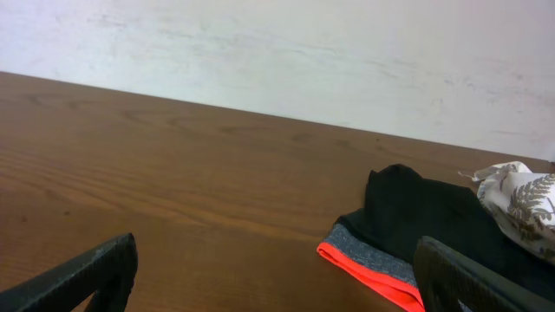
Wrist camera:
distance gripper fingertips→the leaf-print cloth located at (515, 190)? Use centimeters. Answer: approx. 34.7 centimetres
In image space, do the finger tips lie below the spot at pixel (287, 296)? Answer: no
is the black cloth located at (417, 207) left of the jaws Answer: no
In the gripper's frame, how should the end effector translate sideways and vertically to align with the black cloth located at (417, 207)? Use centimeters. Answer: right by 18.1 centimetres, down by 13.9 centimetres
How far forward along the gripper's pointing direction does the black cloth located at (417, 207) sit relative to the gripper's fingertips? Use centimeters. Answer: approx. 22.8 centimetres
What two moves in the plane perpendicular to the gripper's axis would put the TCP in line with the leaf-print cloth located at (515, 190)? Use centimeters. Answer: right by 26.9 centimetres, down by 9.5 centimetres
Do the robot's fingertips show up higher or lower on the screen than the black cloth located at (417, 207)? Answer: lower
